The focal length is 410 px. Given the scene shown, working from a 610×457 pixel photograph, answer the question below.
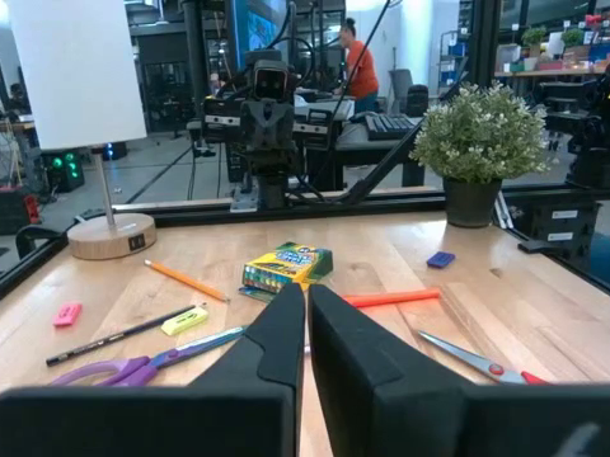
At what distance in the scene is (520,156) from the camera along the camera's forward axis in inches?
23.41

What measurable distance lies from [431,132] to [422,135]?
0.068ft

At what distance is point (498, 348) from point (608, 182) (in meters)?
0.595

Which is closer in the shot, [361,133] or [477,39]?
[477,39]

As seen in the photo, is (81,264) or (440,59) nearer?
(81,264)

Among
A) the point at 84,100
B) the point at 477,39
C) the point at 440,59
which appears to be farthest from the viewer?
the point at 440,59

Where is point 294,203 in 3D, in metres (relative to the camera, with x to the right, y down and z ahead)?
(-0.023, -0.048, 0.795)

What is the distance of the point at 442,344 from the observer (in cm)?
38.8

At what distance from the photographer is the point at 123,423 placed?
35mm

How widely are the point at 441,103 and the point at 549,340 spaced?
1.315ft

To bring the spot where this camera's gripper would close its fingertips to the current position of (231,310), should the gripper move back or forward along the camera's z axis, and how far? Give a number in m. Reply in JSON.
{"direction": "forward", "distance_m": 0.353}

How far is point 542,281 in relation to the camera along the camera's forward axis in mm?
509

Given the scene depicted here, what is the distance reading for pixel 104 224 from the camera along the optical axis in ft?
2.187

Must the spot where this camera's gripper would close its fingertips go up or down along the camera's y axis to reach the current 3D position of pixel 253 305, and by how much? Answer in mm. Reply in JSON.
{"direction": "down", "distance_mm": 68}

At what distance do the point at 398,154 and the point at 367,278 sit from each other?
1.012ft

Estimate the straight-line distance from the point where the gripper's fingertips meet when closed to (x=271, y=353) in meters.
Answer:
0.042

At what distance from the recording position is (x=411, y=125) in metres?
1.241

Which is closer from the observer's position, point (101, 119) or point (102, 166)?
point (101, 119)

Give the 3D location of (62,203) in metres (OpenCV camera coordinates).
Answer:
(-2.420, -0.249, 3.898)

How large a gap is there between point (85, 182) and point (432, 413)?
5.434m

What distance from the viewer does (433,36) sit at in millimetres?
4538

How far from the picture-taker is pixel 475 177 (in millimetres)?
635

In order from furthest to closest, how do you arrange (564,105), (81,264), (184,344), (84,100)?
(564,105)
(81,264)
(84,100)
(184,344)

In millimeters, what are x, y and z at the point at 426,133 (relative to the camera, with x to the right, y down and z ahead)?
(185, -146, 654)

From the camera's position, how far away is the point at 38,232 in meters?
0.649

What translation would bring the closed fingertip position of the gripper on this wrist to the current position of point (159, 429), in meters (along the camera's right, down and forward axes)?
(-0.013, -0.002, -0.075)

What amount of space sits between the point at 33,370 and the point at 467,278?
48.4cm
